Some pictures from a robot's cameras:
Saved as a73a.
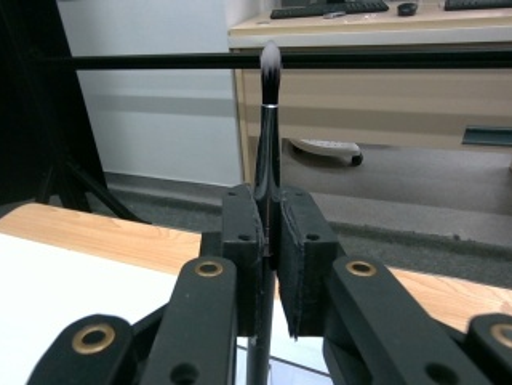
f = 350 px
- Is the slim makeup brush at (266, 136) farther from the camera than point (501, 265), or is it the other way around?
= point (501, 265)
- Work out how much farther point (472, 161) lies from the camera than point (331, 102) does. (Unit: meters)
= 0.50
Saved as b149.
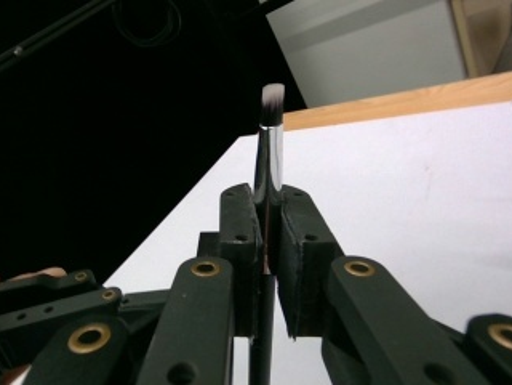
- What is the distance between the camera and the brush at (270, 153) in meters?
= 0.09
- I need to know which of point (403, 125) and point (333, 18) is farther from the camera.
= point (333, 18)
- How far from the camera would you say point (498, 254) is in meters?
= 0.24
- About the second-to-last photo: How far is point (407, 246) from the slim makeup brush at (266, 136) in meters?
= 1.32
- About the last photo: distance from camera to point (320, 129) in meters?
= 0.51
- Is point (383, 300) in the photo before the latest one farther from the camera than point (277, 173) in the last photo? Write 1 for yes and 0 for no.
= 0
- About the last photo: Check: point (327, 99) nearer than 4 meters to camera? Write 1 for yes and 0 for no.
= 1
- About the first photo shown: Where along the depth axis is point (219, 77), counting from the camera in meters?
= 1.34
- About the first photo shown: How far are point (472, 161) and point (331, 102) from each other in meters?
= 0.95
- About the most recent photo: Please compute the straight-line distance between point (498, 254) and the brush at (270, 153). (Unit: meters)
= 0.22
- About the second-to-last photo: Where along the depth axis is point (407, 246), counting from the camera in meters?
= 1.28
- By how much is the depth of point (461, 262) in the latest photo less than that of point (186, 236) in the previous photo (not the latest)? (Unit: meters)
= 0.22
